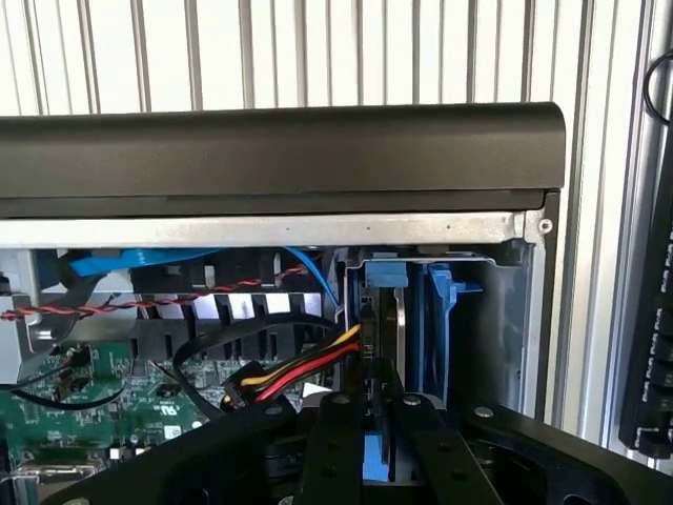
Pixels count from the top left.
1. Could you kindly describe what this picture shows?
A black gripper reaches into an open computer case containing a green circuit board, coloured cables and blue plastic parts, with the case resting on a ribbed metallic surface.
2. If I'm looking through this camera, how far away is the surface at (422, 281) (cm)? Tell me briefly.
20.2 centimetres or so.
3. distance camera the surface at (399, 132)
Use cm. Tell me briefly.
Maybe 14.2 centimetres.
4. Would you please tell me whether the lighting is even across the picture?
No, the ribbed surface at the top is very bright while parts of the case interior are in deep shadow.
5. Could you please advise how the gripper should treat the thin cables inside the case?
Move slowly around them and avoid pulling or pinching them, as they could come loose or be damaged.
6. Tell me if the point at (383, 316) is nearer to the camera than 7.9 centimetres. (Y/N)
N
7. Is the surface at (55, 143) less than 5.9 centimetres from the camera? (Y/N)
N
